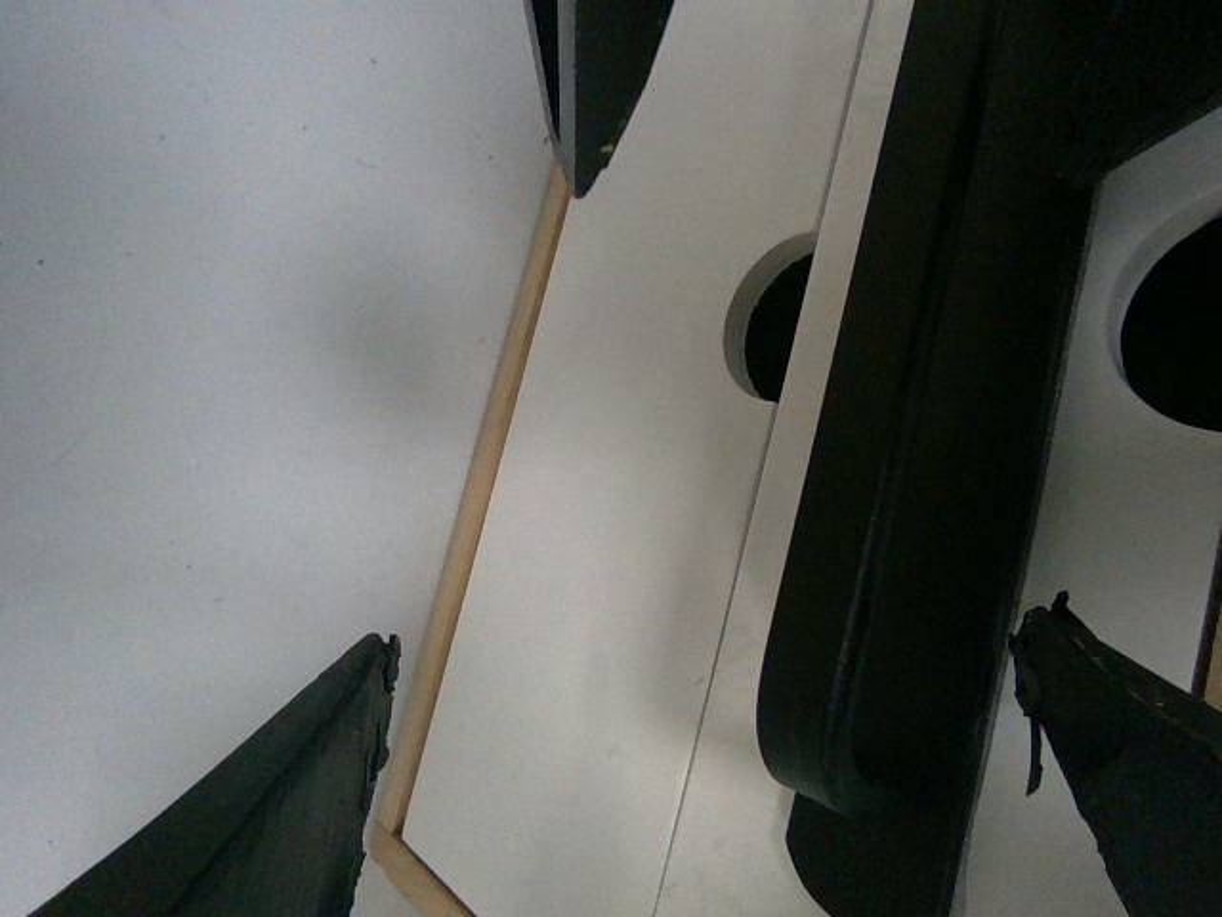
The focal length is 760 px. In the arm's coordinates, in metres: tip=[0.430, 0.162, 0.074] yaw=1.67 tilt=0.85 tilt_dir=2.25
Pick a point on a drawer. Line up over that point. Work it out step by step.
Drawer: at (1146, 480)
Spot straight below the gripper: (259, 502)
Gap right in the picture ~ 0.056 m
Gap up in the picture ~ 0.022 m
Picture right, in the arm's axes = (cos(yaw), sin(yaw)) = (cos(1.67), sin(1.67)) = (-0.099, 0.995)
Picture up, in the arm's axes = (-sin(yaw), cos(yaw)) = (-0.995, -0.099)
Move = gap right * picture right + gap up * picture up = 0.056 * (-0.099, 0.995) + 0.022 * (-0.995, -0.099) = (-0.027, 0.054) m
Target = tip + move = (0.430, 0.162) + (-0.027, 0.054) = (0.403, 0.216) m
Distance to move = sqrt((-0.027)**2 + 0.054**2) = 0.060 m
Lined up already (within 0.02 m)? 0.060 >= 0.02, so no
